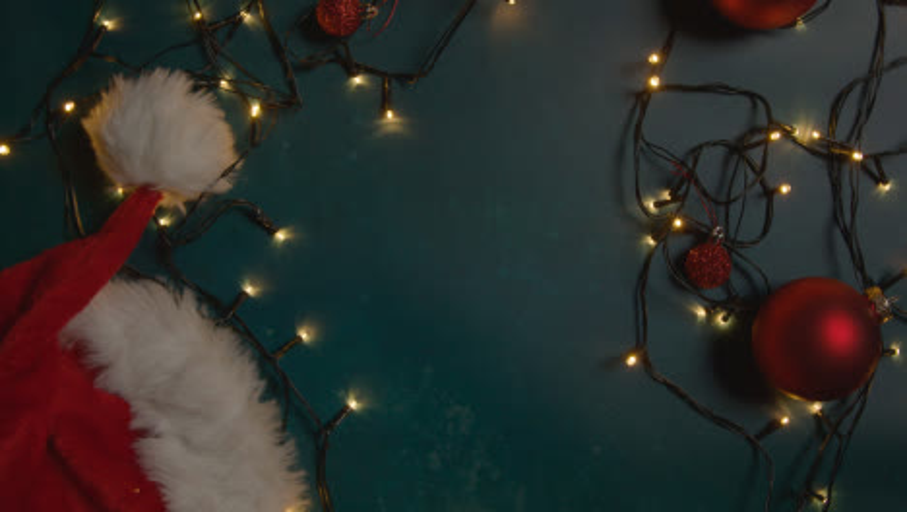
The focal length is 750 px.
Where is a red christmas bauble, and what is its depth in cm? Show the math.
Pixel: (816, 340)
Edge pixels: (752, 330), (880, 348)
Apparent size = sqrt((880 - 752)^2 + (348 - 330)^2) = 129 px
True size ≈ 6.8 cm
Distance from the camera = focal length * true size / apparent size = 750 * 6.8 / 129 = 39.5 cm
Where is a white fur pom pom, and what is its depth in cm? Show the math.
Pixel: (161, 136)
Edge pixels: (97, 105), (225, 167)
Apparent size = sqrt((225 - 97)^2 + (167 - 105)^2) = 142 px
True size ≈ 7.5 cm
Distance from the camera = focal length * true size / apparent size = 750 * 7.5 / 142 = 39.6 cm
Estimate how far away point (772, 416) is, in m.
0.456
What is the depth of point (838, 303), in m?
0.396
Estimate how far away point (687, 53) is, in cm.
45.6
